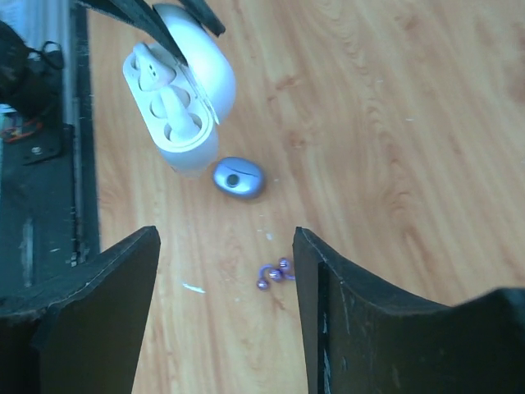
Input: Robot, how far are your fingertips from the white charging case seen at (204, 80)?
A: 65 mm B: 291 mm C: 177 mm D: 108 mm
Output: A: 65 mm
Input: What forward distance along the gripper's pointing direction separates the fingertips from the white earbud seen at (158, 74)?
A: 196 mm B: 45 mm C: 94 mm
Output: B: 45 mm
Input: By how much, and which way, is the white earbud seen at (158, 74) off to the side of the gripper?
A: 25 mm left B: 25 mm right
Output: A: 25 mm left
